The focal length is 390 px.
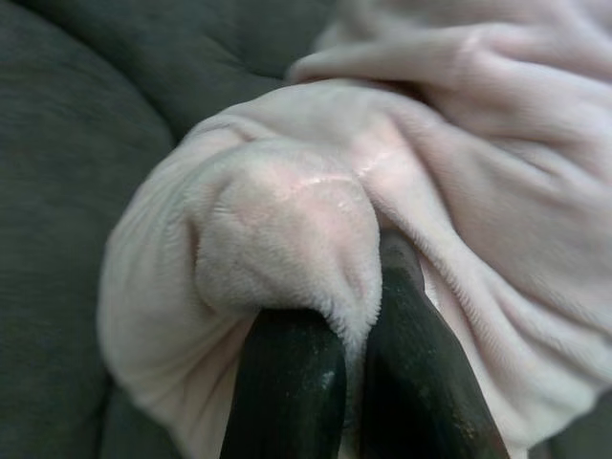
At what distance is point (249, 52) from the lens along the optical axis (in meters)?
0.522

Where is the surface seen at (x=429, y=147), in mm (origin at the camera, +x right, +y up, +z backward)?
(31, 20, -100)

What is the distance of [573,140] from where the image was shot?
0.284 feet

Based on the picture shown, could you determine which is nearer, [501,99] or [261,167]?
[261,167]

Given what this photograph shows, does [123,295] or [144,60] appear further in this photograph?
[144,60]

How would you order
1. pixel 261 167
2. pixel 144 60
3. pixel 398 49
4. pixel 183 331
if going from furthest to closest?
pixel 144 60
pixel 398 49
pixel 183 331
pixel 261 167

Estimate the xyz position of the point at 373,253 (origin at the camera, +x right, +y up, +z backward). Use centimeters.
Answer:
(1.1, -0.4, -6.5)

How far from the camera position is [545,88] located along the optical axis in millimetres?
88

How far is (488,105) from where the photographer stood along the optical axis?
0.094m

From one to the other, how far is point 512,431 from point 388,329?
7.1cm

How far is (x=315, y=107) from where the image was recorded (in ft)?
0.381

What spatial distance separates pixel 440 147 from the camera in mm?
99

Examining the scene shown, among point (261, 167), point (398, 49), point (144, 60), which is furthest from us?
point (144, 60)

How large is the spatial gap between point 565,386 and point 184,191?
0.107 metres

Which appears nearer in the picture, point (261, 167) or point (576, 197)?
point (261, 167)

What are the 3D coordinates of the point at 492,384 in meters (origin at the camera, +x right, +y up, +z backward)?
(0.048, -0.041, -0.101)

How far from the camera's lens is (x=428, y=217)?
95 mm

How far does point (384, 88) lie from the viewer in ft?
0.381

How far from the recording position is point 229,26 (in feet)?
1.643

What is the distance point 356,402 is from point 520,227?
0.061 metres

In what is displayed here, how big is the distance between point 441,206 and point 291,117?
2.01 inches

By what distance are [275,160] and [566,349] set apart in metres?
0.089

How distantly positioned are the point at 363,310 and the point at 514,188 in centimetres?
5.6
